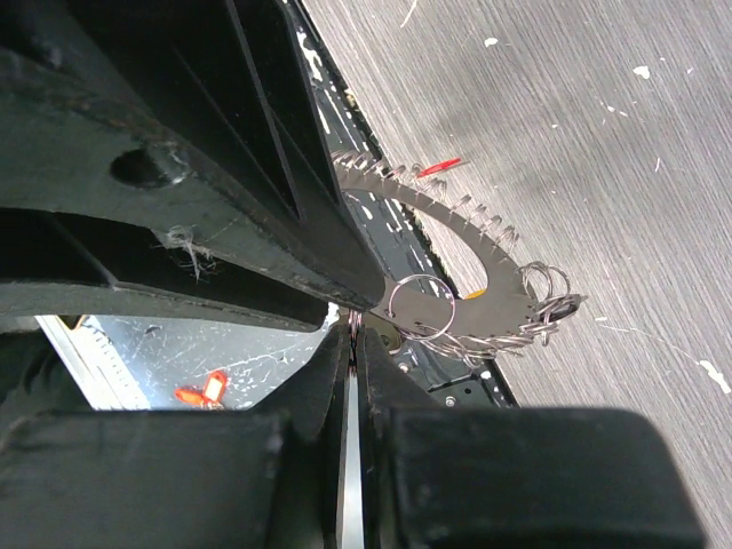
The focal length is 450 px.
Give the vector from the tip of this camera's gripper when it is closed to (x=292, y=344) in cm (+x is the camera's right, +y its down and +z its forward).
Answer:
(-7.2, 5.3, 34.2)

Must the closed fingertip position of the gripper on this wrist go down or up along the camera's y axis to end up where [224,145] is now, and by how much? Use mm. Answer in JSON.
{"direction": "up", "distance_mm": 42}

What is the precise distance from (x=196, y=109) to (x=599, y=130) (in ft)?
1.08

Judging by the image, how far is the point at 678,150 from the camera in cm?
31.1

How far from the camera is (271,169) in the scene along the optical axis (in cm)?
8.9

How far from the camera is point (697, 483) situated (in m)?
0.37

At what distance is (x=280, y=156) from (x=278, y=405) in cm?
4.8

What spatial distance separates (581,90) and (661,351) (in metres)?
0.21

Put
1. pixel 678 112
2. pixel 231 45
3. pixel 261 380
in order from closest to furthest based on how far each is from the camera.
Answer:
pixel 231 45 < pixel 678 112 < pixel 261 380

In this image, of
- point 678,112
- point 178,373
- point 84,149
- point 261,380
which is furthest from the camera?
point 178,373

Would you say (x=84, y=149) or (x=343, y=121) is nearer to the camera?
(x=84, y=149)

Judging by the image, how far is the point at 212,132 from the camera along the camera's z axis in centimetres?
7.9

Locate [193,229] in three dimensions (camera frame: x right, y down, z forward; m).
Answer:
(-0.027, -0.008, 0.072)

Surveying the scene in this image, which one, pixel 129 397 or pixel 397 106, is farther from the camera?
pixel 129 397

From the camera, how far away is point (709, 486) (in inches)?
14.59

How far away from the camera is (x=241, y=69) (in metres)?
0.08

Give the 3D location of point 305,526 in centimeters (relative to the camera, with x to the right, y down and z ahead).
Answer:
(-0.7, 3.1, 5.7)

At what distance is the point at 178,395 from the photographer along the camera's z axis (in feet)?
1.92

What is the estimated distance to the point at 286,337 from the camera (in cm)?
49.1

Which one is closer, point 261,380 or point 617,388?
point 617,388

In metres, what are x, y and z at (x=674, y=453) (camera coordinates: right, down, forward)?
(0.265, 0.146, 0.374)

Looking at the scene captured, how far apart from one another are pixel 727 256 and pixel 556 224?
117 mm

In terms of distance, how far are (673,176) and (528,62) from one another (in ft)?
0.43

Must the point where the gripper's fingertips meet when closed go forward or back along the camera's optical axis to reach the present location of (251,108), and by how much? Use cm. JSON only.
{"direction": "back", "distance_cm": 6.3}

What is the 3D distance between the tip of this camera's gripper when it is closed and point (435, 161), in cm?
26.4

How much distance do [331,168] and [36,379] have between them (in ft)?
2.57

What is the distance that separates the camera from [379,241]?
0.42 meters
